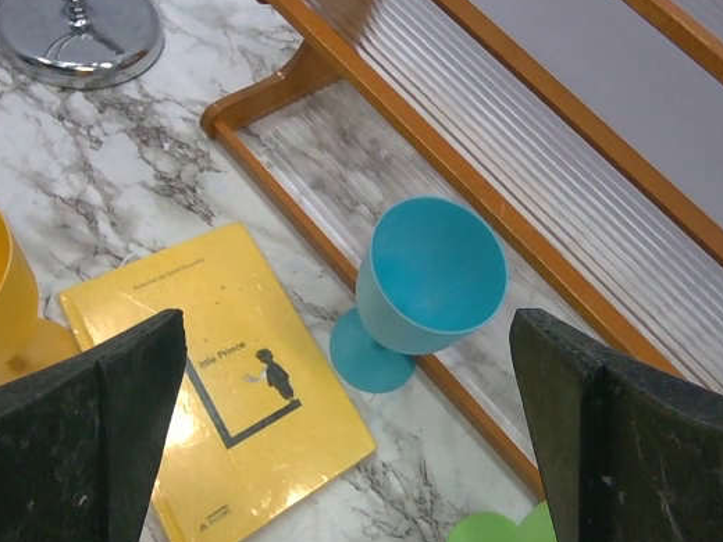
### Is the blue cup less than 17 centimetres away from where the picture was taken? Reply YES or NO. (Use 'not visible' if it's out of view.)
NO

### Camera-to-point column 716, row 519 range, in cm? Roughly is fine. Reply in plain English.
Point column 716, row 519 appears at a camera distance of 6 centimetres.

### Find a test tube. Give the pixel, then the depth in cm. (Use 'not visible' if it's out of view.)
not visible

